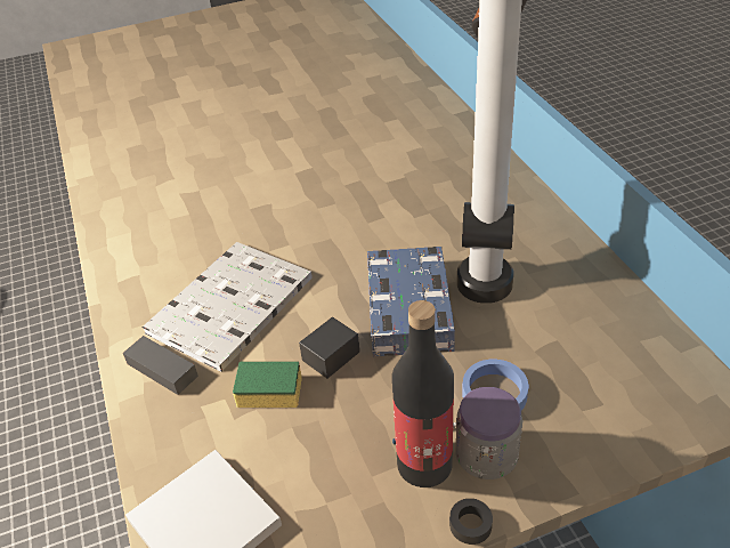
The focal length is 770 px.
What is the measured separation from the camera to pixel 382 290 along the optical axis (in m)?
1.254

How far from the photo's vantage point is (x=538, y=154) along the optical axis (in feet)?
4.959

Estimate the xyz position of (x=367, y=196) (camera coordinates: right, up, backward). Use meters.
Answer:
(0.006, 0.152, -1.524)

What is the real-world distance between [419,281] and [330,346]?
193mm

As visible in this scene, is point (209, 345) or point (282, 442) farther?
point (209, 345)

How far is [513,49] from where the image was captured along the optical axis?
3.395ft

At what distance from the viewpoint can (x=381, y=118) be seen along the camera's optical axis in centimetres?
173.6

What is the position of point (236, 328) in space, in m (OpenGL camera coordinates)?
(-0.209, -0.088, -1.260)

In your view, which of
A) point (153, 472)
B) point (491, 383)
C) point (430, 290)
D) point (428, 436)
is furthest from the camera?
point (430, 290)

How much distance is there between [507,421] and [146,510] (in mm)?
485

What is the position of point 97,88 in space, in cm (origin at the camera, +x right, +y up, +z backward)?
(-66.5, 46.1, -192.4)

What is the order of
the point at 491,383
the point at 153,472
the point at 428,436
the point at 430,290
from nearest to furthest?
the point at 428,436 → the point at 153,472 → the point at 491,383 → the point at 430,290

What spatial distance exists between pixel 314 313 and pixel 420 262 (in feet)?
0.649

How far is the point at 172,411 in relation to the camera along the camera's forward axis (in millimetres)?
1161

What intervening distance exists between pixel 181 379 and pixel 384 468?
13.52 inches

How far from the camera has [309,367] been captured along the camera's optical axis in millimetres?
1209

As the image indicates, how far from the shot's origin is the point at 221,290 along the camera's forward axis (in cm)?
132.9

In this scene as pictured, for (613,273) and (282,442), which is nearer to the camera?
(282,442)

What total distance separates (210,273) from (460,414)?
0.567 m

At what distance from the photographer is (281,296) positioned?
1309 millimetres

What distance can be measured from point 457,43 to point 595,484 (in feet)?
3.436

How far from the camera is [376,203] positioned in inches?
59.28
